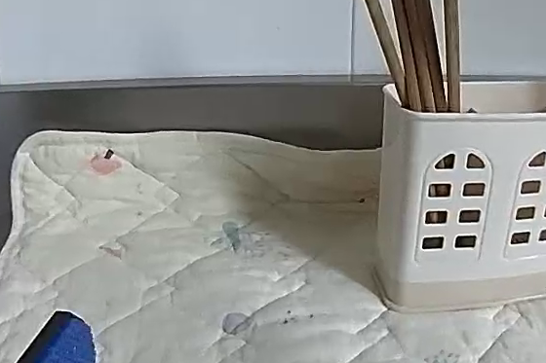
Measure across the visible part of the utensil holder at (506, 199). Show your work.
Real span ≈ 15.6 cm
Opposite edges: (510, 82), (513, 300)
Apparent span = √((513 − 510)² + (300 − 82)²) = 218 px
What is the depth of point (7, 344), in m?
0.335
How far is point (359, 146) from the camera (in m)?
0.530
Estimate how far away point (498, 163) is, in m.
0.365
